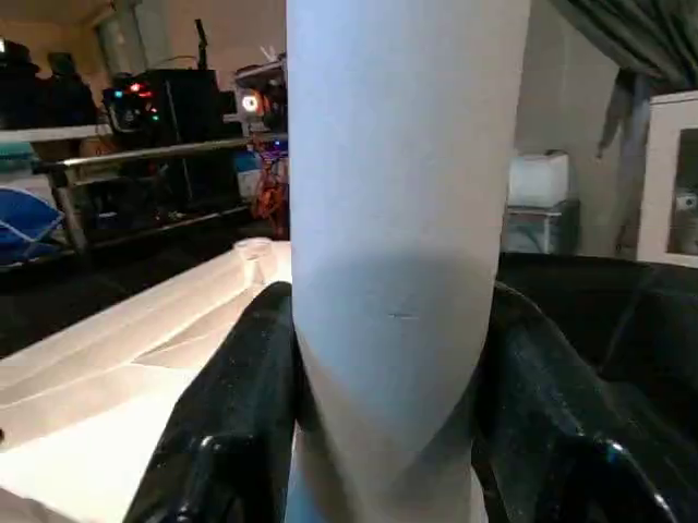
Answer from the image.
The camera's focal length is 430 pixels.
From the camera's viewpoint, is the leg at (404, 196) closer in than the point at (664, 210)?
yes
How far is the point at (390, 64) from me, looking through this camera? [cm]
~6.6 centimetres
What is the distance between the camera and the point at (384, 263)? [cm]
~7.5 centimetres
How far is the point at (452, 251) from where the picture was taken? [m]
~0.076 metres
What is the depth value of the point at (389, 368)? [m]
~0.081 metres
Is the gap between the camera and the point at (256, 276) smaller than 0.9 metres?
yes
